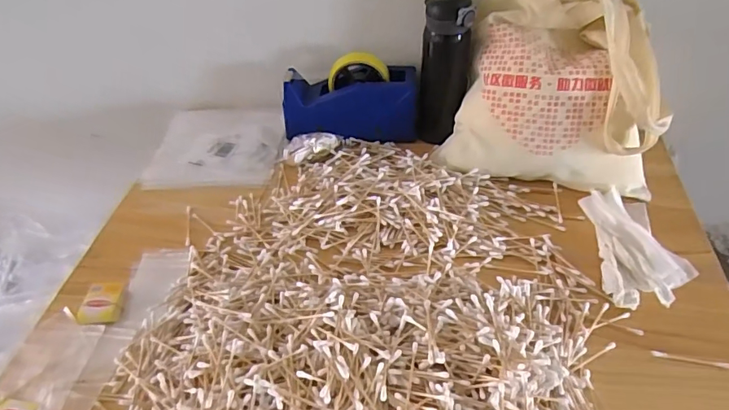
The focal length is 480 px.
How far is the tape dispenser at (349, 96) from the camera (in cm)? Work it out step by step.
Edges: (283, 95), (417, 98)
Physical span ≈ 20.3 cm
Span in the image = √((417 − 283)² + (98 − 95)²) = 134 px
Depth = focal length × physical span ÷ span in the image = 480 × 20.3 ÷ 134 = 72.7 cm
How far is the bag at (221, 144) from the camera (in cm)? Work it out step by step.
Edges: (155, 151), (283, 144)
Physical span ≈ 20.2 cm
Span in the image = √((283 − 155)² + (151 − 144)²) = 128 px
Depth = focal length × physical span ÷ span in the image = 480 × 20.2 ÷ 128 = 75.8 cm
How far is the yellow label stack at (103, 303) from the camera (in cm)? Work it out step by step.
Edges: (78, 308), (122, 308)
Physical span ≈ 5.1 cm
Span in the image = 122 − 78 = 44 px
Depth = focal length × physical span ÷ span in the image = 480 × 5.1 ÷ 44 = 55.6 cm
